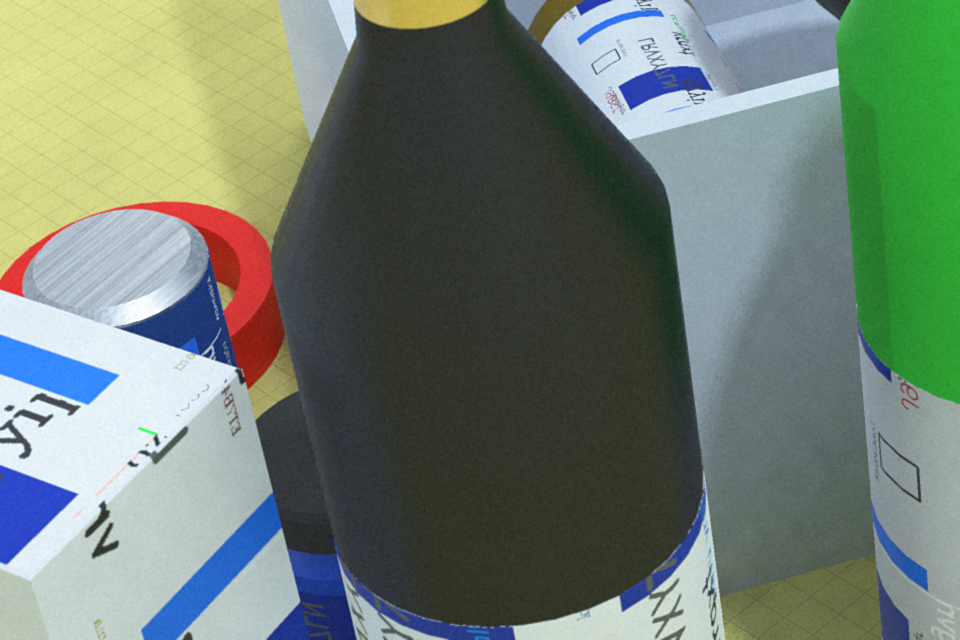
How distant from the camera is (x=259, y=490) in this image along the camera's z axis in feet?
2.156

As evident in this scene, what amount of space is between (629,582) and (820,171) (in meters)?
0.174

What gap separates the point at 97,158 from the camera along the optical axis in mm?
1098

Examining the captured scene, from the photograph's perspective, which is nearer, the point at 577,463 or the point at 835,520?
the point at 577,463

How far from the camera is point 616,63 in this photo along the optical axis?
0.979 m

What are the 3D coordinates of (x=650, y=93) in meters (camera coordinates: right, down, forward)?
(0.056, -0.074, 0.960)

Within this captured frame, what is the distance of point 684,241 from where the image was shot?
0.787 m

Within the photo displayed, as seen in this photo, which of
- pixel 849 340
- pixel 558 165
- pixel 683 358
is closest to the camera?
pixel 558 165

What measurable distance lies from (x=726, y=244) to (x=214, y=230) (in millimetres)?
270

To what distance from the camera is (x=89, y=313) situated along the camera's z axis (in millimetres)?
799

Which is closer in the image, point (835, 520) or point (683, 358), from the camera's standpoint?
point (683, 358)

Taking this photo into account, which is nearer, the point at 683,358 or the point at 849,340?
the point at 683,358

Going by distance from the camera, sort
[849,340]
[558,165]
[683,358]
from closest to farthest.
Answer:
[558,165], [683,358], [849,340]

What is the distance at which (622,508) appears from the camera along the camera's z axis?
63.9 centimetres

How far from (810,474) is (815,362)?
41mm

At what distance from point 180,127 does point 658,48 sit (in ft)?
0.706

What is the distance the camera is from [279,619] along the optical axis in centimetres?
67.8

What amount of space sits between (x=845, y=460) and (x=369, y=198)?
0.286m

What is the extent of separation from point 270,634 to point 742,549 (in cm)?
22.2

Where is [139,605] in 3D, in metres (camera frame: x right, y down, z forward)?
(-0.073, 0.062, 0.630)

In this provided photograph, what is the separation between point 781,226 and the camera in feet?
2.598

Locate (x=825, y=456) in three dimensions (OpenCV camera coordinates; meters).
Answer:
(0.100, 0.040, 0.845)

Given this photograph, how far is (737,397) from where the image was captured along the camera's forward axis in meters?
0.824
